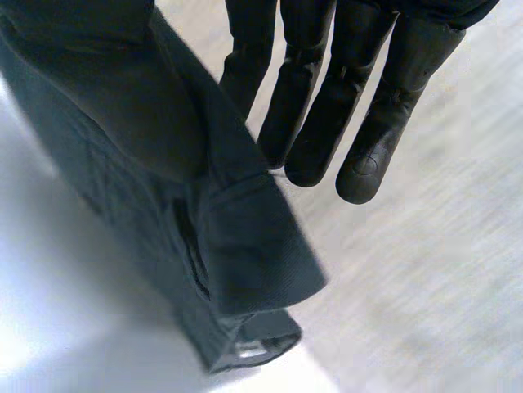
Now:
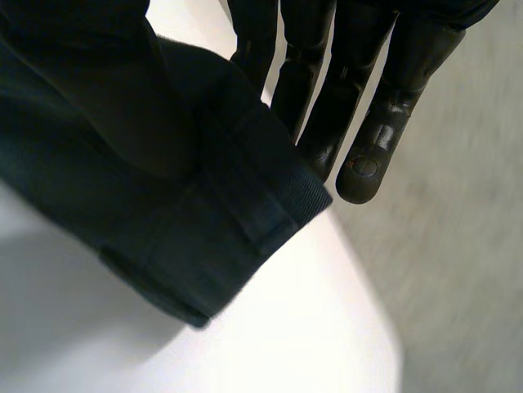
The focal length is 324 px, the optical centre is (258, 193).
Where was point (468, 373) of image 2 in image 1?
out of view
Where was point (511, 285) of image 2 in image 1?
out of view
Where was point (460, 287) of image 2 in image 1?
out of view
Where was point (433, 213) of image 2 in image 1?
[444, 376]
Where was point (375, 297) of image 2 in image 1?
out of view
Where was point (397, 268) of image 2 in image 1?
out of view
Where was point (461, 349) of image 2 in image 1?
out of view
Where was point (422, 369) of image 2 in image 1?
out of view
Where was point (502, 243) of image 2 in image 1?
out of view
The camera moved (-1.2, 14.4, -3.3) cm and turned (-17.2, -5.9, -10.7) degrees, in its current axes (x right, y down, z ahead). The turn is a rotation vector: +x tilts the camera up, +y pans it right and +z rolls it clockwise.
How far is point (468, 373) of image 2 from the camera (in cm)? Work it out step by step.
Match in image 1: out of view, so can't triangulate
Estimated depth ≈ 56.5 cm
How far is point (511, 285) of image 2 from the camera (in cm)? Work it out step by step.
Match in image 1: out of view, so can't triangulate
Estimated depth ≈ 51.8 cm
